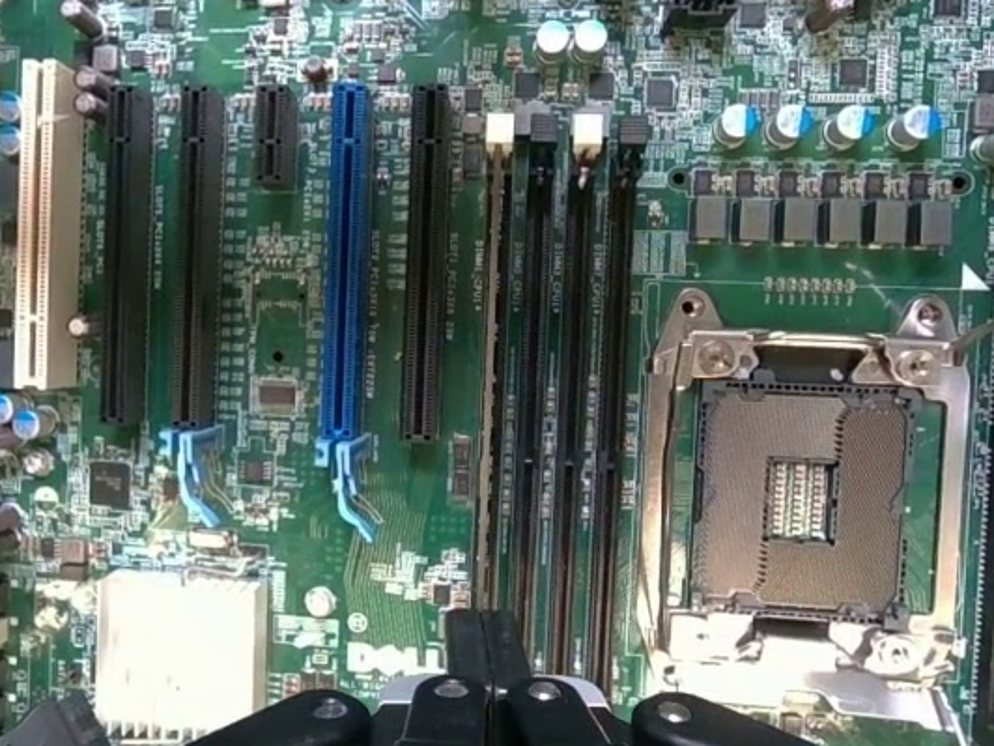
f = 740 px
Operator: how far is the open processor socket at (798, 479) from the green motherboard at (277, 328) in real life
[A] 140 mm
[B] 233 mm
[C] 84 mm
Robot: [A] 140 mm
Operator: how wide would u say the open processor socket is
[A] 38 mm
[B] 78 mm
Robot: [B] 78 mm
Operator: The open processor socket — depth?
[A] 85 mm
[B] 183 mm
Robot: [B] 183 mm
